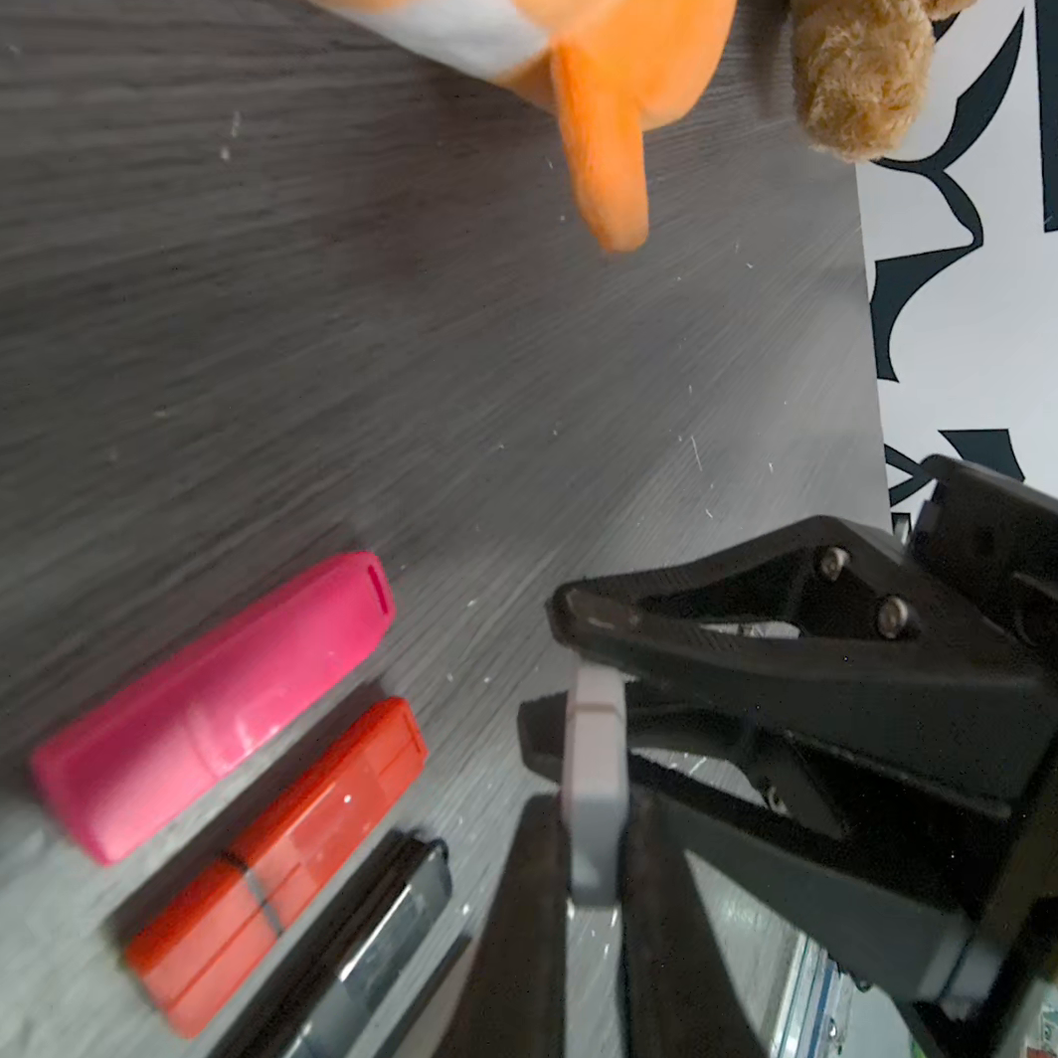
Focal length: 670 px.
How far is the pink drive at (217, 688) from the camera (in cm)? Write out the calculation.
Real size ≈ 1.9 cm
Endpoints: (186, 648), (261, 745)
Size in the image = √((261 − 186)² + (745 − 648)²) = 123 px
Depth = focal length × real size / size in the image = 670 × 1.9 / 123 = 10.3 cm
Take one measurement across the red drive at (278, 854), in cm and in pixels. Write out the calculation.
Real size ≈ 1.7 cm
Endpoints: (250, 826), (318, 894)
Size in the image = √((318 − 250)² + (894 − 826)²) = 96 px
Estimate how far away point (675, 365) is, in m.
0.263
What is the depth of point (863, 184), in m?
0.608
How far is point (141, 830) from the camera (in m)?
0.095
